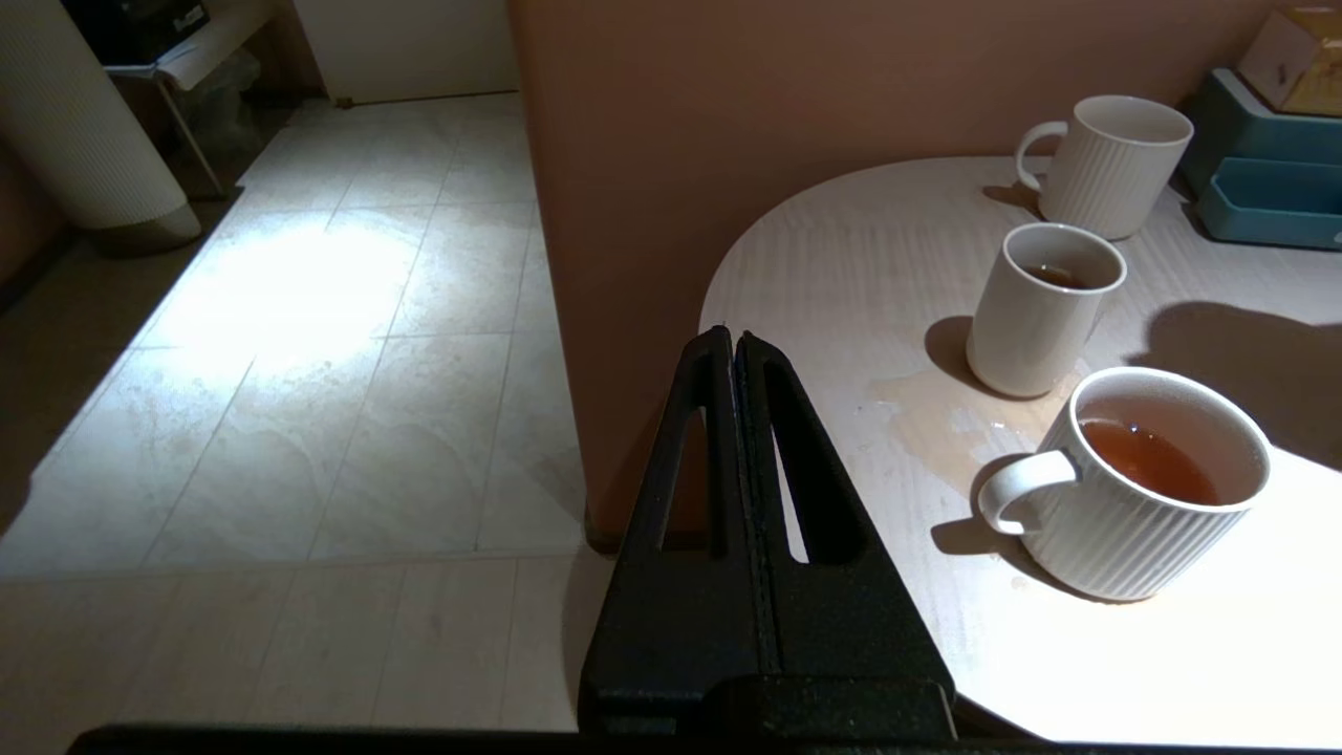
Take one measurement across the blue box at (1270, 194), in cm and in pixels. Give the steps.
Real size ≈ 7.6 cm
Edges: (1268, 243), (1273, 160)
Apparent size = √((1273 - 1268)² + (243 - 160)²) = 83 px
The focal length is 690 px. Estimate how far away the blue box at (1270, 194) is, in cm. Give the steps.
Distance from the camera = focal length × real size / apparent size = 690 × 7.6 / 83 = 63.2 cm
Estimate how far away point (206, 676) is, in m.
1.164
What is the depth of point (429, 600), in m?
1.247
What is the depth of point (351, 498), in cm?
141.0
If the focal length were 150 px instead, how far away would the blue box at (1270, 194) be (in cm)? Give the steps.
Distance from the camera = focal length × real size / apparent size = 150 × 7.6 / 83 = 13.7 cm
